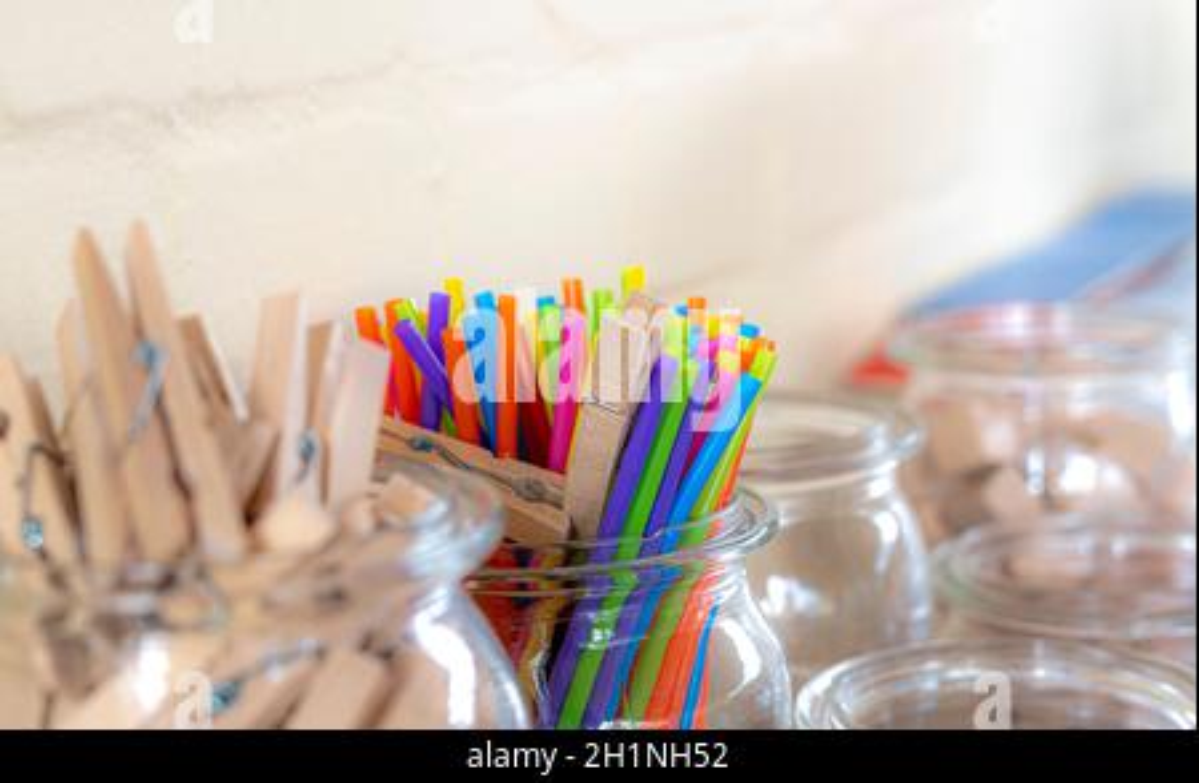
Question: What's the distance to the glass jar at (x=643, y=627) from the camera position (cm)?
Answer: Maybe 70.8cm.

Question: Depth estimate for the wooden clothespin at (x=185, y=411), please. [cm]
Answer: Estimated at 60.6cm.

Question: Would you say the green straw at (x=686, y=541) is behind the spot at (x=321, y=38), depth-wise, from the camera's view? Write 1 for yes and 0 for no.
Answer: 0

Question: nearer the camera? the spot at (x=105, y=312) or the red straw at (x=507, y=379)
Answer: The spot at (x=105, y=312) is in front.

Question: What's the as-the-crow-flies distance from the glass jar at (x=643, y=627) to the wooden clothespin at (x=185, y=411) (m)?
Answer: I'd say 0.146m.

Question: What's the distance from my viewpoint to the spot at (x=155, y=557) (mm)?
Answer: About 599mm.

